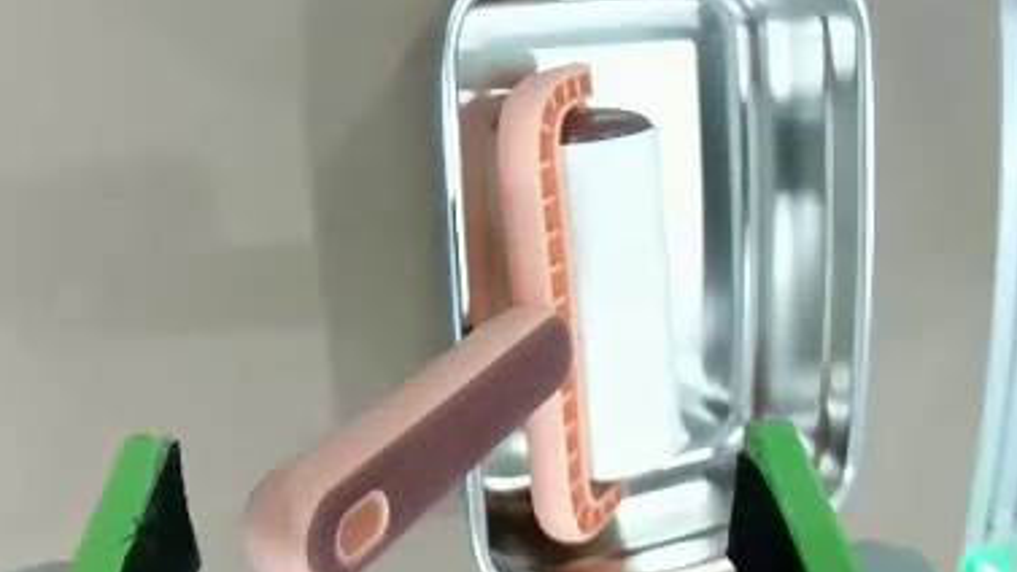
Prompt: The white roll at pixel <613, 182> length? (in cm) Digits only.
Response: 10.6

Prompt: Pick the farther one: the lint roller at pixel <516, 362> or the white roll at pixel <613, 182>.
Response: white roll

Prompt: dist the lint roller at pixel <516, 362> to the white roll at pixel <613, 182>? (in cm) Digits only.
Response: 6.6

